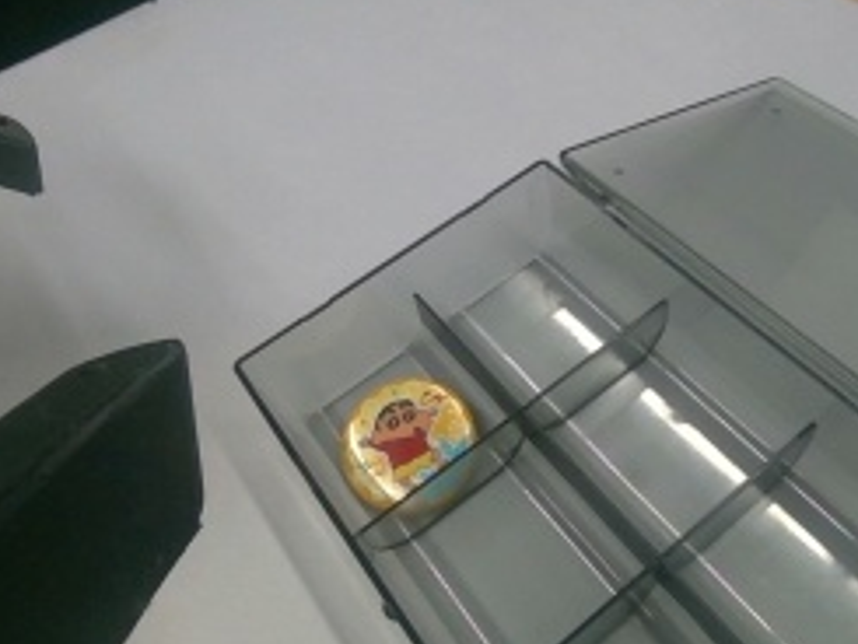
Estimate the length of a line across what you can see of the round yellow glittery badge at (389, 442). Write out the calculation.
Actual span ≈ 4.2 cm
Edges: (345, 472), (456, 398)
Span in the image = √((456 − 345)² + (472 − 398)²) = 133 px
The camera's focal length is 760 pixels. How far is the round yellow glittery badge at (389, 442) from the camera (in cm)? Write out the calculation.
Depth = focal length × actual span / span in the image = 760 × 4.2 / 133 = 24.0 cm
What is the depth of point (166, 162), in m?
0.359
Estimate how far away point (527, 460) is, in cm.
24.2
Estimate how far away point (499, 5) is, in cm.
39.3
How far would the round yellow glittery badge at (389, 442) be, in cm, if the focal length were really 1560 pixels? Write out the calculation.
Depth = focal length × actual span / span in the image = 1560 × 4.2 / 133 = 49.3 cm
